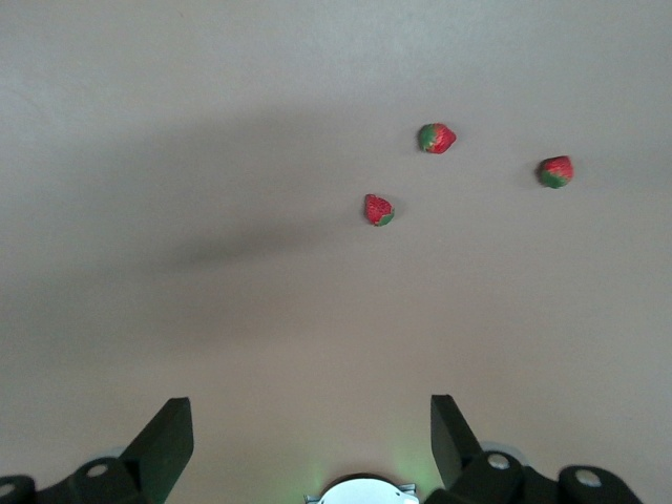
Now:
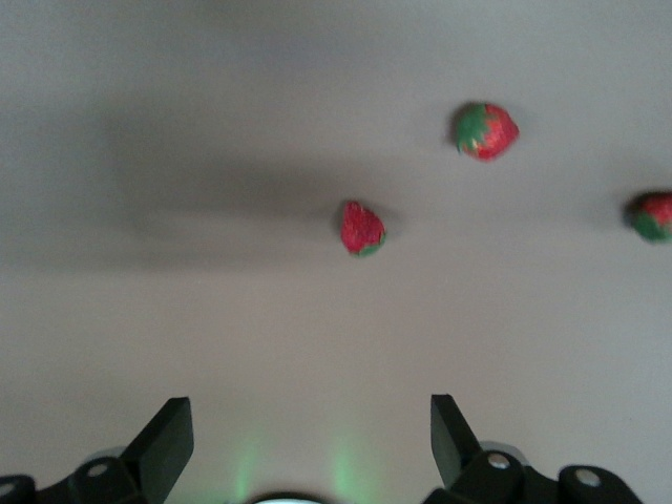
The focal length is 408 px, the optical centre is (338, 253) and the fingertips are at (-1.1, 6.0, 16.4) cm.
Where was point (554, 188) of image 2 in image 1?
[488, 166]
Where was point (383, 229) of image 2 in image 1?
[391, 206]
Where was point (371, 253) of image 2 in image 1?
[386, 223]
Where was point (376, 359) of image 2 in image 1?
[406, 317]
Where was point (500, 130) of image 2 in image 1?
[442, 134]
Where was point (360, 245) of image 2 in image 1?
[379, 217]
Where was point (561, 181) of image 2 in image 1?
[490, 161]
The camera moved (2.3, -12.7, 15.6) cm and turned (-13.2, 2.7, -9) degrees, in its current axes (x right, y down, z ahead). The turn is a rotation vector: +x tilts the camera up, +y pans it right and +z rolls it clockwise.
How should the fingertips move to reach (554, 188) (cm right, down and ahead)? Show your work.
Match in image 1: (488, 166)
Lens distortion: small
Without the rotation = (488, 166) rotated by (13.2, -2.7, 9) degrees = (496, 89)
Parallax in y = 89 - 188 = -99 px
Pixels from centre = 89 - 253 = -164 px
Depth = (focal length * move down - pixels from centre * move ahead) / parallax = (408 * (-12.7) - (-164) * 15.6) / (-99) = (-5181.6 - (-2558.4)) / (-99) = -2623.2 / (-99) = 26.5 cm
Right of the camera: about 14.2 cm
Down from the camera: about -4.3 cm
From the fingertips = (right, down, depth) - fingertips = (14.2, -4.3, 26.5) - (-1.1, 6.0, 16.4) = (15.3, -10.3, 10.1) cm
Is that point where the fingertips would close? no
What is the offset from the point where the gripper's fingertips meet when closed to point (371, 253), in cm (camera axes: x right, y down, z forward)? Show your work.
Match in image 1: (386, 223)
Lens distortion: small
Without the rotation = (386, 223) rotated by (13.2, -2.7, 9) degrees = (380, 133)
Parallax in y = 133 - 253 = -120 px
Pixels from centre = 133 - 253 = -120 px
Depth = (focal length * move down - pixels from centre * move ahead) / parallax = (408 * (-12.7) - (-120) * 15.6) / (-120) = (-5181.6 - (-1872)) / (-120) = -3309.6 / (-120) = 27.6 cm
Right of the camera = (x - centre x) * depth / focal length = (371 - 338) * 27.6 / 408 = 2.2 cm
Down from the camera = (y - centre y) * depth / focal length = (253 - 253) * 27.6 / 408 = 0.0 cm
From the fingertips = (right, down, depth) - fingertips = (2.2, 0.0, 27.6) - (-1.1, 6.0, 16.4) = (3.3, -6.0, 11.2) cm
Is that point where the fingertips would close? no
